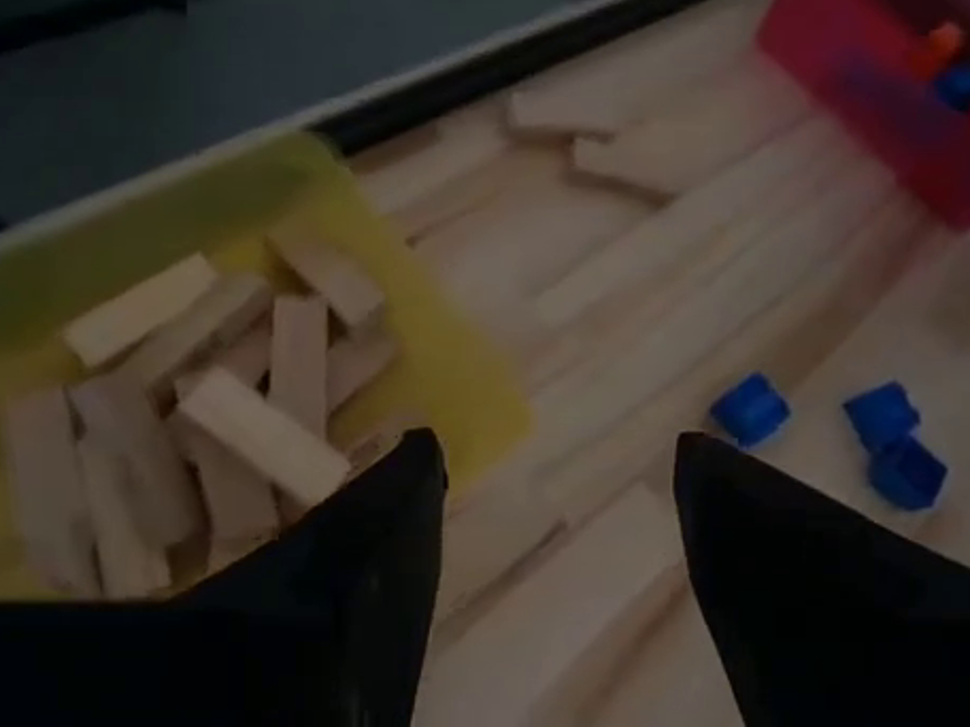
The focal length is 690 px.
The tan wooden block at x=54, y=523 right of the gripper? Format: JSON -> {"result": false}
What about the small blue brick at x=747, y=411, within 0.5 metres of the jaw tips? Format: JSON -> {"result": true}
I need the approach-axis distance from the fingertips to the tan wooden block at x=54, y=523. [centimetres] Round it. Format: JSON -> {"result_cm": 14}
